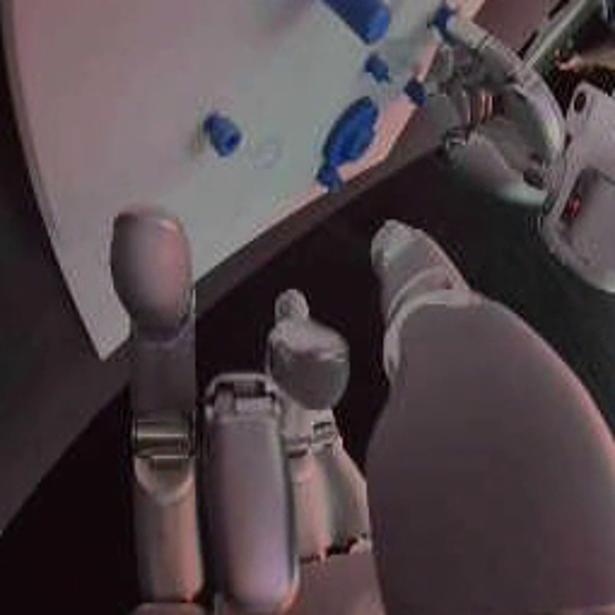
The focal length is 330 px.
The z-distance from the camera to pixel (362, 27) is 114 mm.
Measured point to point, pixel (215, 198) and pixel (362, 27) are 124 mm apart.
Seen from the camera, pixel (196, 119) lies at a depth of 141 mm.
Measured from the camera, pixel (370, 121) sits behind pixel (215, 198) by 72 mm.
